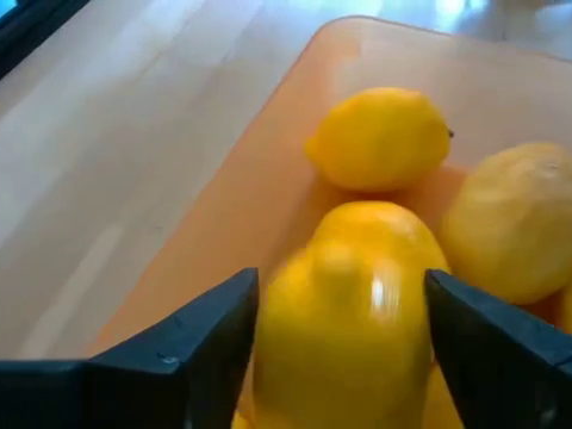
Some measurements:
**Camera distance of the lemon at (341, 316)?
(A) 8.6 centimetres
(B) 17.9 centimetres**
(A) 8.6 centimetres

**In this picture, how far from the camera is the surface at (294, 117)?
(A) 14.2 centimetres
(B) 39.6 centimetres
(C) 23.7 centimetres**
(C) 23.7 centimetres

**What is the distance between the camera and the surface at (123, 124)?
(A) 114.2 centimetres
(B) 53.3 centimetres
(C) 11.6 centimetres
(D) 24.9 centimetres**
(D) 24.9 centimetres

